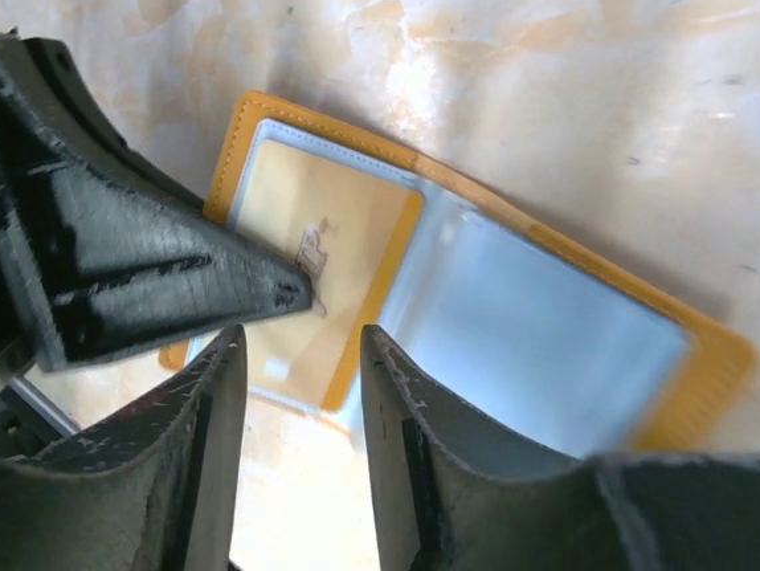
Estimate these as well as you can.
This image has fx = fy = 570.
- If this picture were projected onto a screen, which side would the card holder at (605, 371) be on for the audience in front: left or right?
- Right
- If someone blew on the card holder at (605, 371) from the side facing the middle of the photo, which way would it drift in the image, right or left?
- Right
